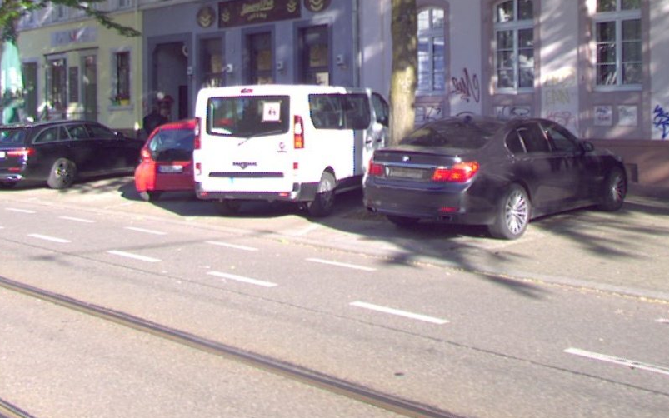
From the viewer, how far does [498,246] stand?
10.1 m

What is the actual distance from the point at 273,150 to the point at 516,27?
6645 mm

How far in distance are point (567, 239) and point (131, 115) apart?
60.8 feet

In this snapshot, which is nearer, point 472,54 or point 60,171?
point 472,54

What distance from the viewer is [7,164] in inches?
699

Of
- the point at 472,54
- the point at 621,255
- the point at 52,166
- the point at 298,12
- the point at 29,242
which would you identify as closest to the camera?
the point at 621,255

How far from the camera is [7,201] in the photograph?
1766cm

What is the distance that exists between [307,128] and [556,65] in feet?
19.2

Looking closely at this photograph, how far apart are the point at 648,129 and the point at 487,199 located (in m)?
5.91

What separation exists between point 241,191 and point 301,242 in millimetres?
1534

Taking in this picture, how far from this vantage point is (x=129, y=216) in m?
14.4

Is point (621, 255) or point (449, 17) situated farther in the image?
point (449, 17)

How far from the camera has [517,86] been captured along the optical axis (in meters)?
16.2

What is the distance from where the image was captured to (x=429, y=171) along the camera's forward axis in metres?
9.83

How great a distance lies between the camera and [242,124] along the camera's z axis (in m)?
12.3

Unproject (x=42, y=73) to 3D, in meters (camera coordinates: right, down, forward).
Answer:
(-10.55, -4.80, 30.37)

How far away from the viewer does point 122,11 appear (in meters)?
27.2

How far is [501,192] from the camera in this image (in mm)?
9820

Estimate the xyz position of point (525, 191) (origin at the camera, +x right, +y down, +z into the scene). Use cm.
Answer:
(242, -23, 1048)

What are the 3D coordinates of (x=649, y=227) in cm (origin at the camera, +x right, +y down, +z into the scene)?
(431, 25, 1129)

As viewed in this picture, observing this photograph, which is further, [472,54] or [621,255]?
[472,54]

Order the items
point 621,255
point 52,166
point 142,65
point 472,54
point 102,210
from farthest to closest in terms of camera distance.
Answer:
point 142,65, point 52,166, point 472,54, point 102,210, point 621,255

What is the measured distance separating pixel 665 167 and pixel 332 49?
28.0 feet
